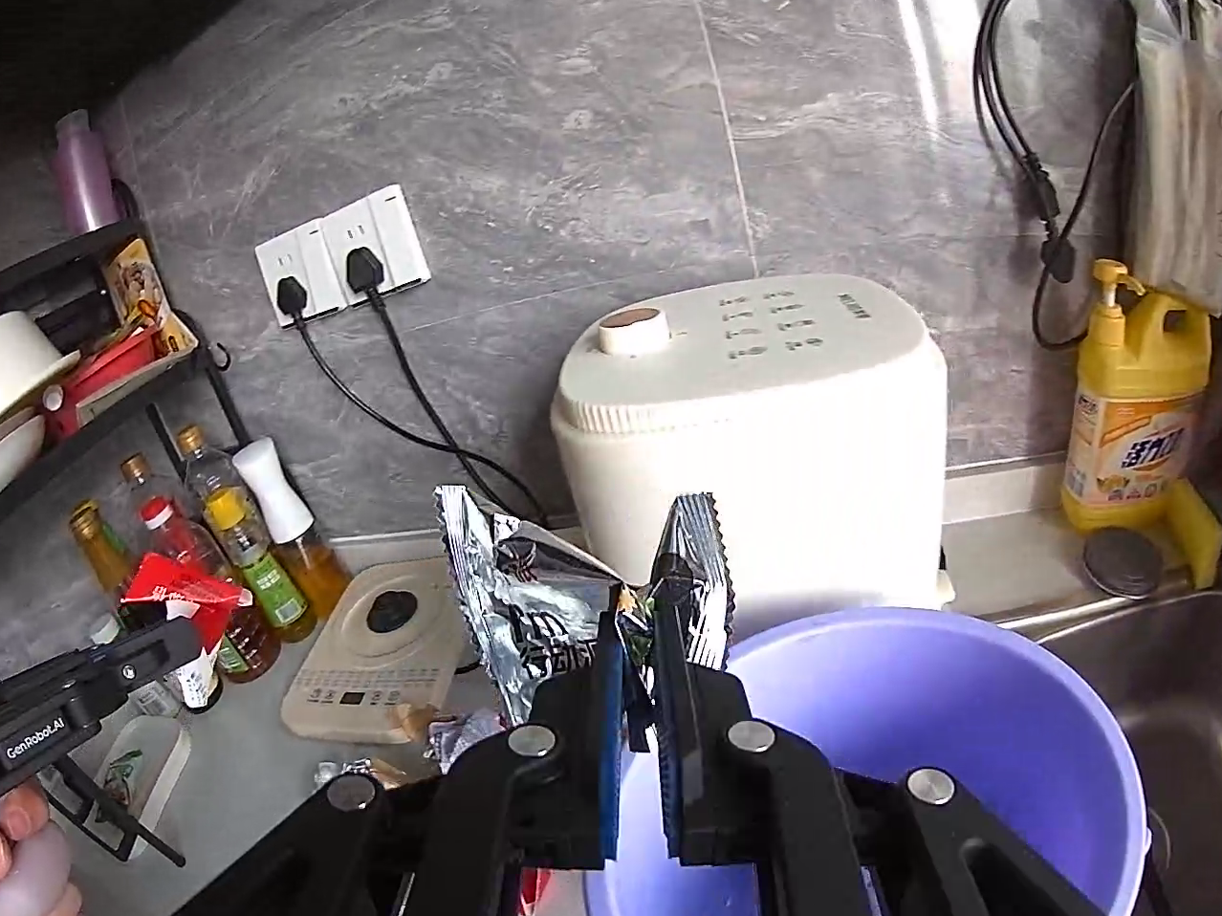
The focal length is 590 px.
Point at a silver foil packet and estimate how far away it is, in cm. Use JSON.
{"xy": [532, 597], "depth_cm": 13.8}
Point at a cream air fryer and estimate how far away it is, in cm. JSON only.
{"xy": [797, 399], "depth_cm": 22.4}
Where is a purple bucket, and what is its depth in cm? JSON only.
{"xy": [893, 692], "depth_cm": 23.0}
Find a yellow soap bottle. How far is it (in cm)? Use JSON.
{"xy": [1110, 420], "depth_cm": 35.0}
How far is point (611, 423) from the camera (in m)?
0.246
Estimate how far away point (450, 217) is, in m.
0.423
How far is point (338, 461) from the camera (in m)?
0.566
